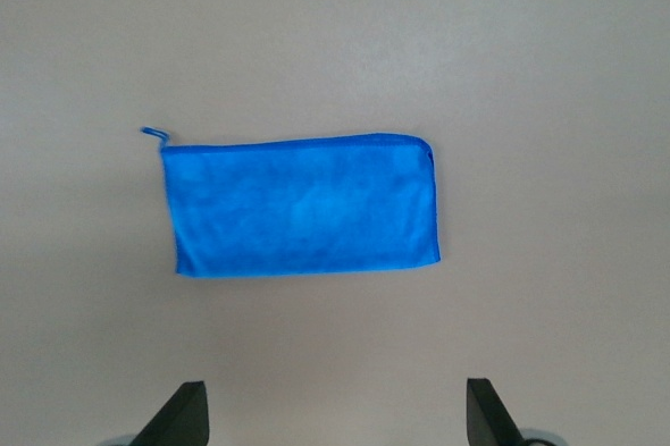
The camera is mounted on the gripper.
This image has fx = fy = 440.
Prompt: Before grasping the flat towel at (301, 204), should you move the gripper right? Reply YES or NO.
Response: NO

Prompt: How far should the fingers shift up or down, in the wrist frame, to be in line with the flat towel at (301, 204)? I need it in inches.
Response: up: 1.8

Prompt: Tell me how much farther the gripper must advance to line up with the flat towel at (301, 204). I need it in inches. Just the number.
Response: 13.1

